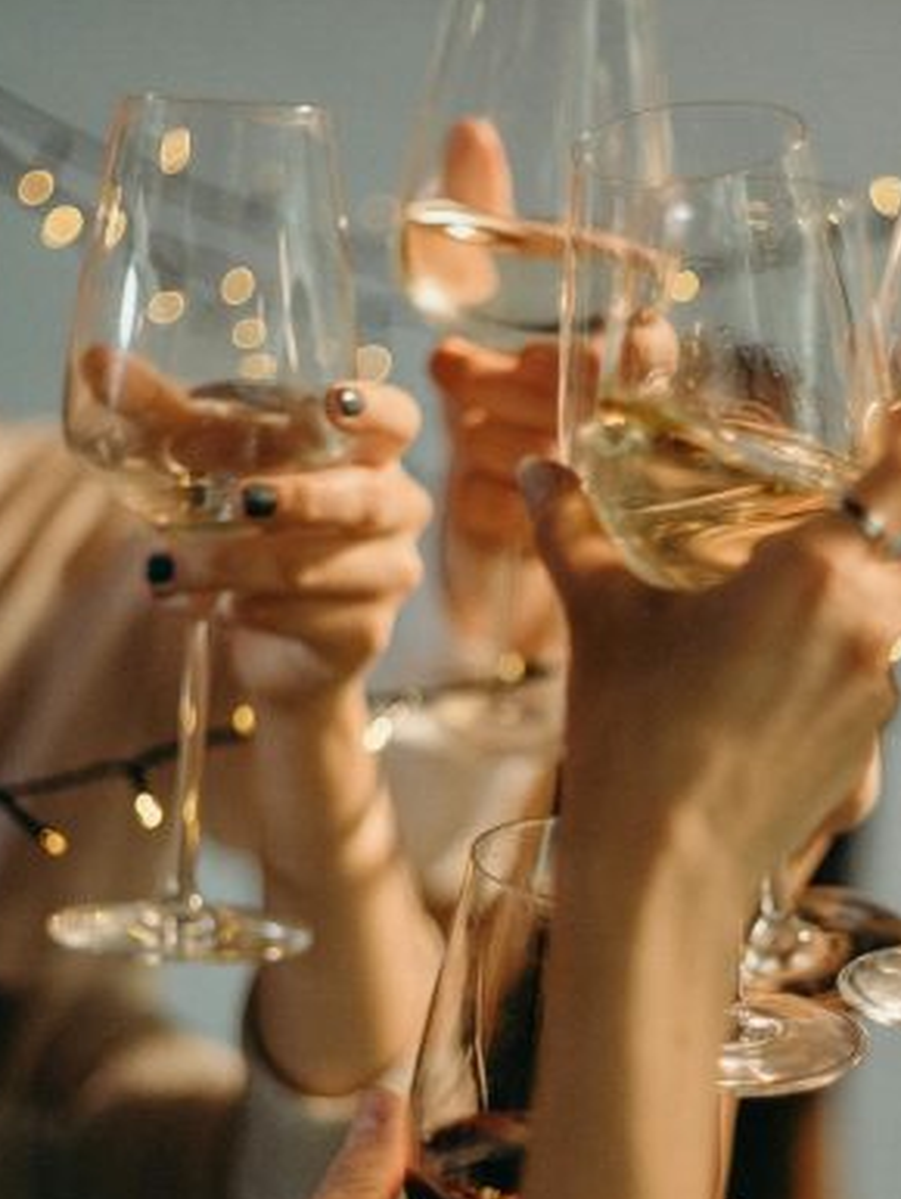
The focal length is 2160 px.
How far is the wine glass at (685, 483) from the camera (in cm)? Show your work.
Edge pixels: (728, 101), (728, 1095)
True size ≈ 30.0 cm
Size in the image = 1095 − 101 = 994 px
Distance = focal length × true size ÷ size in the image = 2160 × 30.0 ÷ 994 = 65.2 cm
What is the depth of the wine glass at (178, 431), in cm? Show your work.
Edge pixels: (233, 103), (162, 961)
True size ≈ 34.5 cm
Size in the image = √((233 − 162)² + (961 − 103)²) = 861 px
Distance = focal length × true size ÷ size in the image = 2160 × 34.5 ÷ 861 = 86.6 cm
